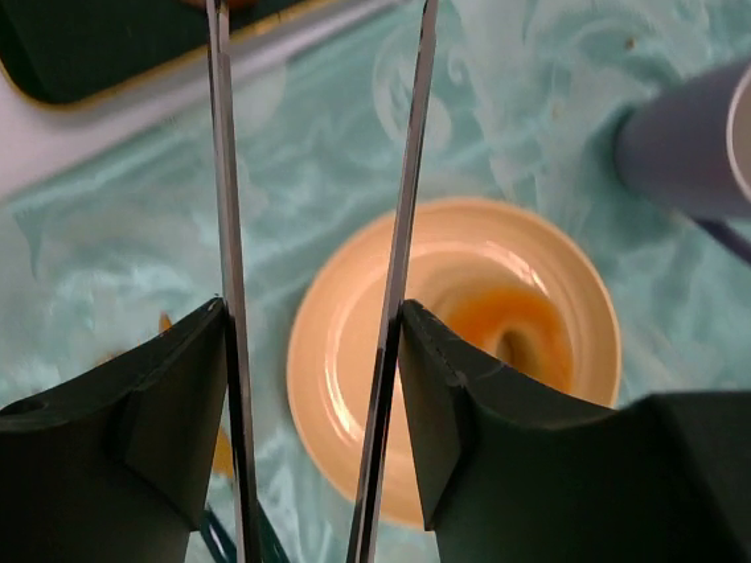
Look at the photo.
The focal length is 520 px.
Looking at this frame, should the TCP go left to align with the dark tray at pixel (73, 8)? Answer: yep
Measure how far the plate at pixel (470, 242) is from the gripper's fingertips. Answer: 18.3 centimeters
